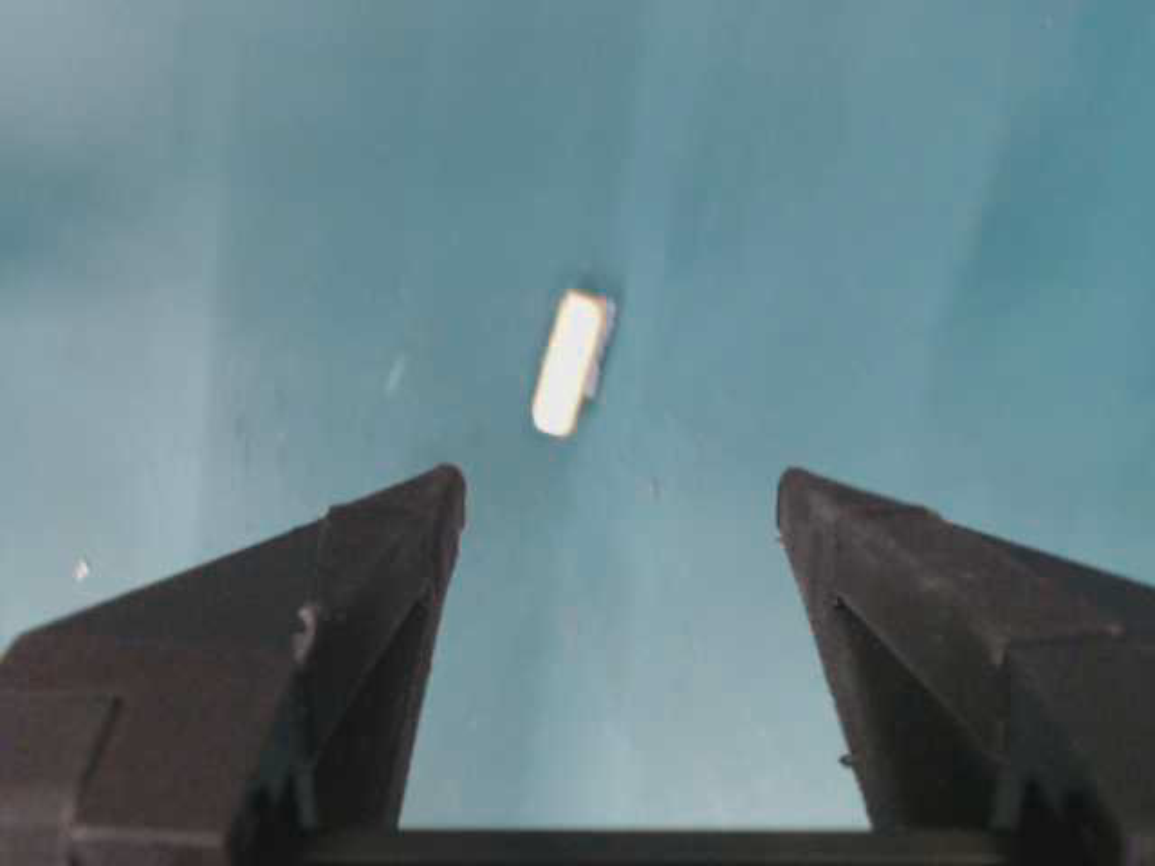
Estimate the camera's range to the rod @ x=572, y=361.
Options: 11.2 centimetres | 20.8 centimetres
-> 20.8 centimetres
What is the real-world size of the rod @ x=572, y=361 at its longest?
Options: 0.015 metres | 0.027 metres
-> 0.027 metres
